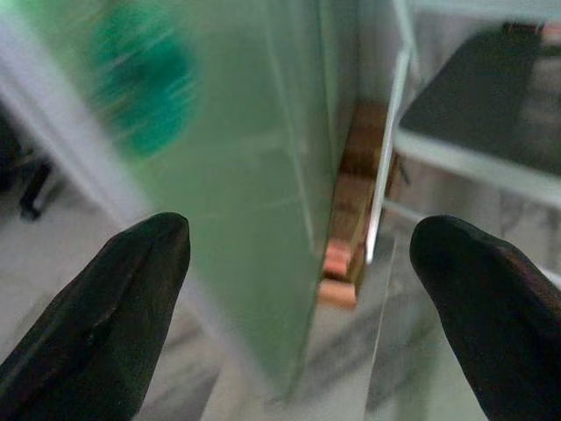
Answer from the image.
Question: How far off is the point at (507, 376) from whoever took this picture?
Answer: 0.067m

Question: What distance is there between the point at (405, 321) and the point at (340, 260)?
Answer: 0.205m

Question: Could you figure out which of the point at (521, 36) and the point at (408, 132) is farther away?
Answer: the point at (521, 36)

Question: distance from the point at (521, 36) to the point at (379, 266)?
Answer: 0.616m

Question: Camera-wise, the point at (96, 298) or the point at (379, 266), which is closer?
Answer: the point at (96, 298)

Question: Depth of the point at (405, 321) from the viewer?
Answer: 0.808m

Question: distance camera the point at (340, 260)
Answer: 0.793m

